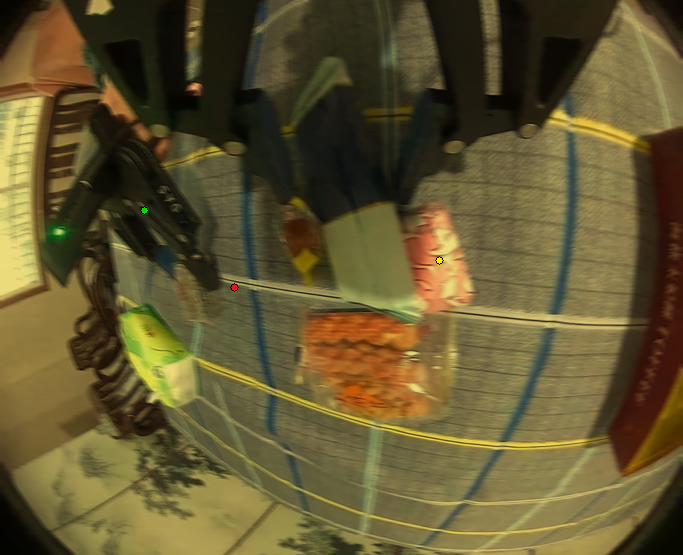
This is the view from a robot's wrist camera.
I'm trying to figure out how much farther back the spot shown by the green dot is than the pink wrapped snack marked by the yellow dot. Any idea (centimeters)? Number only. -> 2.9
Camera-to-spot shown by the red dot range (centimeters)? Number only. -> 21.0
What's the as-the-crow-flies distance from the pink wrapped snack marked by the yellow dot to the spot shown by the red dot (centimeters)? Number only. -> 16.8
